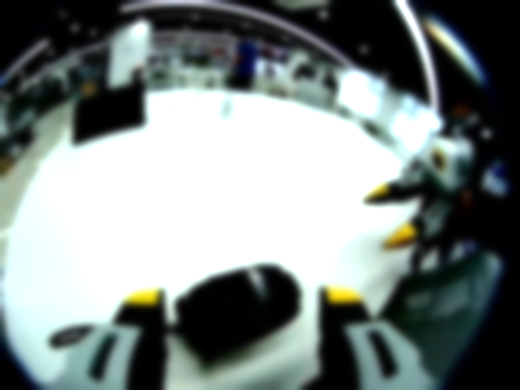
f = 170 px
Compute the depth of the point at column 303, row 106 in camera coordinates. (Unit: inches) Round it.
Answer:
I'd say 41 inches.
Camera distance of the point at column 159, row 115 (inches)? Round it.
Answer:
Roughly 17 inches.
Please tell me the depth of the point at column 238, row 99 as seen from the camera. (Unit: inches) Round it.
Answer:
Close to 28 inches.
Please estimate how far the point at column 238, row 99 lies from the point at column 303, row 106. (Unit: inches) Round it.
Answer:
The distance is about 22 inches.
